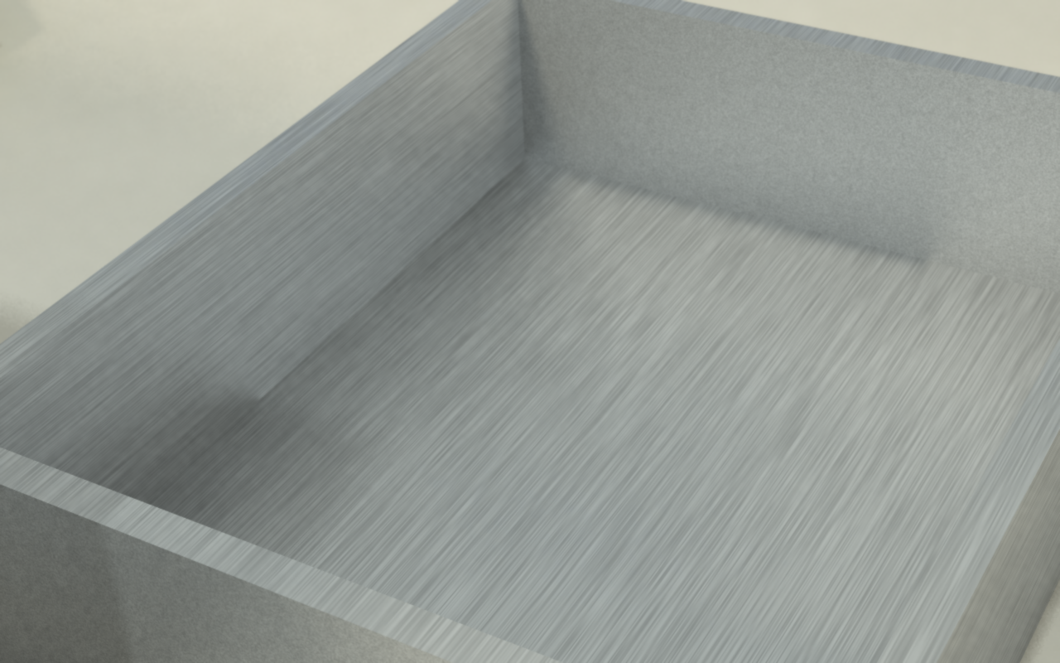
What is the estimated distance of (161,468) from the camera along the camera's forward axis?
0.391 m

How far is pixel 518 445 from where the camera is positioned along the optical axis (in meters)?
0.400

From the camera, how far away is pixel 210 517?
38.4 cm

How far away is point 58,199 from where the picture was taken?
1.639ft

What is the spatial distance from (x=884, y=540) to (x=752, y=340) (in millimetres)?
74

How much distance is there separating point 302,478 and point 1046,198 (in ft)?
0.604

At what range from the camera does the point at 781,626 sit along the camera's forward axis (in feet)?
1.155

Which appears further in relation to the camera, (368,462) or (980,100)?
(980,100)

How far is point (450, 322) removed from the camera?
1.442 feet

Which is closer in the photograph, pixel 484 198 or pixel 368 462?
pixel 368 462

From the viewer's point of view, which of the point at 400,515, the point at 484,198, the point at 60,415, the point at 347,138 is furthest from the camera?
the point at 484,198

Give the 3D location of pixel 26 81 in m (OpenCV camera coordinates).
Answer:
(-0.154, -0.076, 0.558)

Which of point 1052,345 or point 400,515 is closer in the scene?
point 400,515

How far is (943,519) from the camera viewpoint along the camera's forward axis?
375 mm

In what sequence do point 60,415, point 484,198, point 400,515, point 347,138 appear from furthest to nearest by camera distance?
point 484,198, point 347,138, point 400,515, point 60,415

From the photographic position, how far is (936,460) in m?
0.391

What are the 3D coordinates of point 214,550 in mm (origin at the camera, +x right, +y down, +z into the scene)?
(-51, 36, 297)

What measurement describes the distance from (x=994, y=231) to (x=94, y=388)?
21.5cm

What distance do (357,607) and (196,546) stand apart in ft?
0.103

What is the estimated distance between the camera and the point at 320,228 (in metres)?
0.421

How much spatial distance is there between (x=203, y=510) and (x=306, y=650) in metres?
0.100

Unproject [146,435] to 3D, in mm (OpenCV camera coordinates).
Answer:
(-80, 22, 383)

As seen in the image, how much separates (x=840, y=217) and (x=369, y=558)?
160 mm
